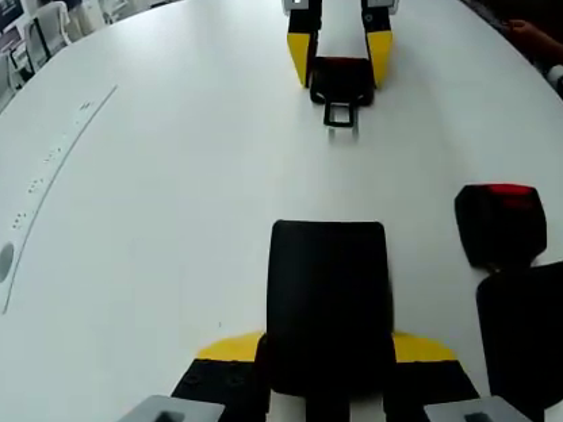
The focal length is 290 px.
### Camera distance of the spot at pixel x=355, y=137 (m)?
It's about 0.19 m away.

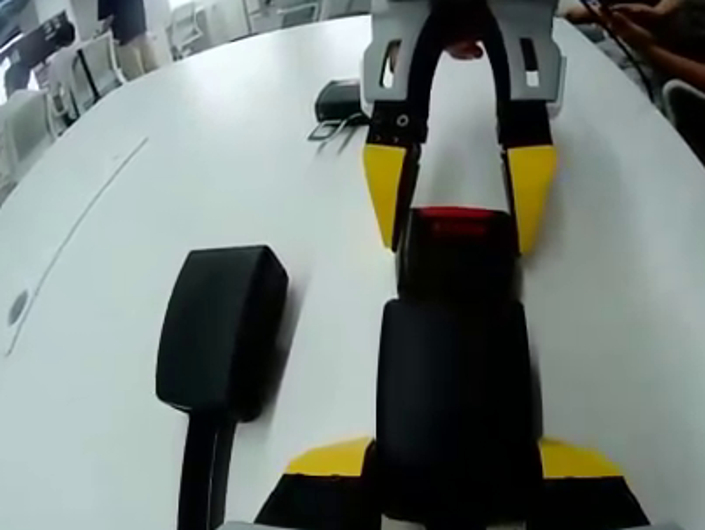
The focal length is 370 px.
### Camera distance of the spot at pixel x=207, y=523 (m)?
It's about 0.11 m away.

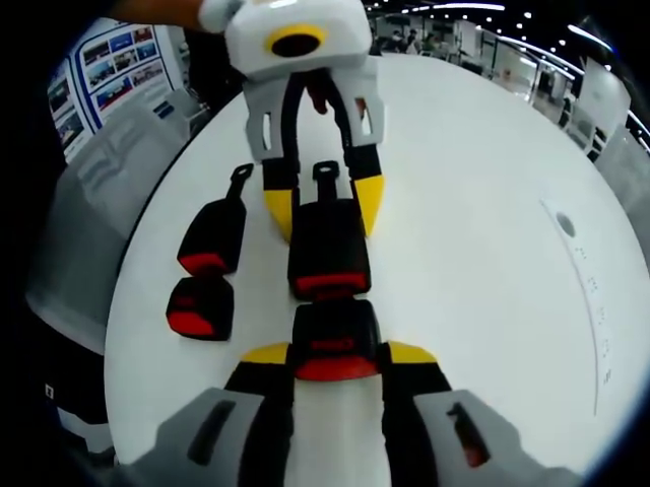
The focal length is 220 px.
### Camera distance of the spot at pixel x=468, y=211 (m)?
It's about 0.17 m away.

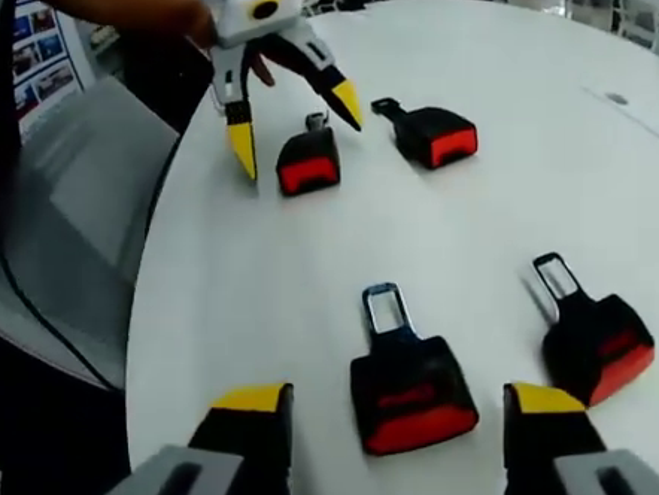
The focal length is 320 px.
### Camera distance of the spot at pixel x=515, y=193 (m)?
It's about 0.19 m away.

